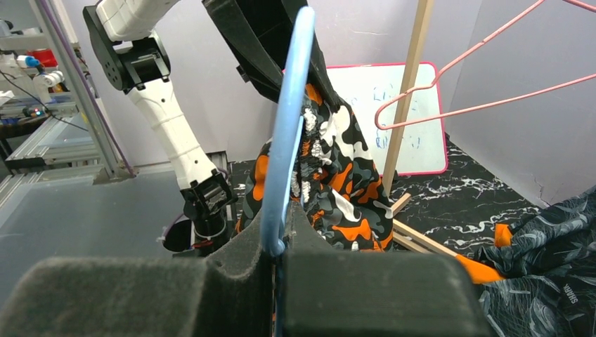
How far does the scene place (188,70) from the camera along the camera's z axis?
2.517 ft

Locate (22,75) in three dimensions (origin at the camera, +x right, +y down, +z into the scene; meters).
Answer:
(-0.954, -0.333, 1.043)

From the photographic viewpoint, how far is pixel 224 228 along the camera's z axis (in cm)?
63.0

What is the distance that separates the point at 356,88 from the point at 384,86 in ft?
0.242

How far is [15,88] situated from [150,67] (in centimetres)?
96.1

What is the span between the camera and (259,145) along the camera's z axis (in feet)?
3.029

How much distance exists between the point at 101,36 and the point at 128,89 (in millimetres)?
82

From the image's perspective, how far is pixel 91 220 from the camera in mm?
693

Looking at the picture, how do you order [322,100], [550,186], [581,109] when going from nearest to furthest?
[322,100]
[581,109]
[550,186]

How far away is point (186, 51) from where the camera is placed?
74.1 centimetres

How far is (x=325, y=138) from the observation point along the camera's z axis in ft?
0.786

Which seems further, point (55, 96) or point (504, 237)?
point (55, 96)

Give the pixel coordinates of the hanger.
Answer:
[288, 126]

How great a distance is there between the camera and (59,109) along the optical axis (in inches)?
42.03

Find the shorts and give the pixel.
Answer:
(338, 176)

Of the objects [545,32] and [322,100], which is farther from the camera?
[545,32]

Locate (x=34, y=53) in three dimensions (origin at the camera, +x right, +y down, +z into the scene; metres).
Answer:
(-0.899, -0.404, 1.025)

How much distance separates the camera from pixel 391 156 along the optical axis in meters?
0.546

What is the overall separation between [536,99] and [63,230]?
44.80 inches
